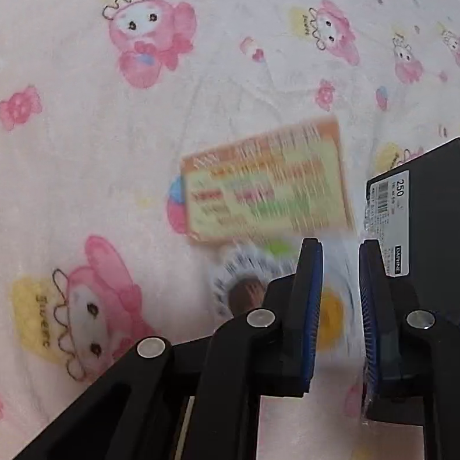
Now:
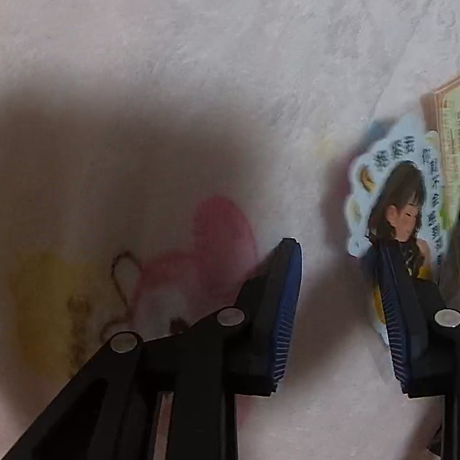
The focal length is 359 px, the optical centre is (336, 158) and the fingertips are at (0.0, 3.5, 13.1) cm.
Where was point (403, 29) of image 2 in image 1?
[179, 122]
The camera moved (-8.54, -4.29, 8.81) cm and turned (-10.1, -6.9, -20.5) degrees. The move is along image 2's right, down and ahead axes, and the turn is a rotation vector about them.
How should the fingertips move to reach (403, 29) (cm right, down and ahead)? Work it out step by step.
Match in image 1: (179, 122)
Lens distortion: too large to triangulate
Depth ≈ 13.6 cm
Right of the camera ≈ 2.7 cm
Down from the camera ≈ -5.2 cm
From the fingertips = (right, down, depth) − fingertips = (2.7, -5.2, 13.6) − (0.0, 3.5, 13.1) = (2.7, -8.7, 0.5) cm
Is that point where the fingertips would close? no
